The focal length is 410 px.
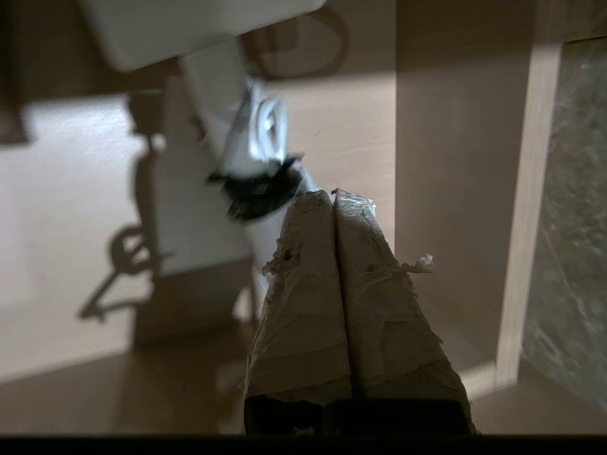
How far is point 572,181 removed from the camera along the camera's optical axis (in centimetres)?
29.5

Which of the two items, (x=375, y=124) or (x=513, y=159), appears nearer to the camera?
(x=513, y=159)

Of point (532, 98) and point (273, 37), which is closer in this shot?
point (532, 98)

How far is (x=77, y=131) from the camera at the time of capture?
0.720ft

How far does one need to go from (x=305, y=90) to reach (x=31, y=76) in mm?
150

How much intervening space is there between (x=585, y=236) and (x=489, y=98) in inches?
6.46

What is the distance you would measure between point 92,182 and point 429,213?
20.6cm

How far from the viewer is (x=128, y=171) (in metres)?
0.24

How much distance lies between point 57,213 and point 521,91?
0.821 ft

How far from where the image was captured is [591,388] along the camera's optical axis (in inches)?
12.58

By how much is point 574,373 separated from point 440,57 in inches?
11.05

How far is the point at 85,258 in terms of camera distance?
0.24 m

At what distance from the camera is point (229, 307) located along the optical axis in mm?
290

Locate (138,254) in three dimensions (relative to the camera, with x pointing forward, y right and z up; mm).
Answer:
(253, -104, -17)

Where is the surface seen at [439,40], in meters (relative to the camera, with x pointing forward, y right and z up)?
(0.224, 0.075, 0.103)

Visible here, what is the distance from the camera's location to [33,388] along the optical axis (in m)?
0.25

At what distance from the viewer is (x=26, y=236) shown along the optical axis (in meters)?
0.23

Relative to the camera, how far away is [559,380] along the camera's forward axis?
0.35 meters

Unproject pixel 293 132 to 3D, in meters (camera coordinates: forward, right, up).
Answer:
(0.259, -0.007, 0.061)

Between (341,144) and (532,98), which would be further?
(341,144)

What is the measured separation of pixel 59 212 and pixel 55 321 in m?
0.07
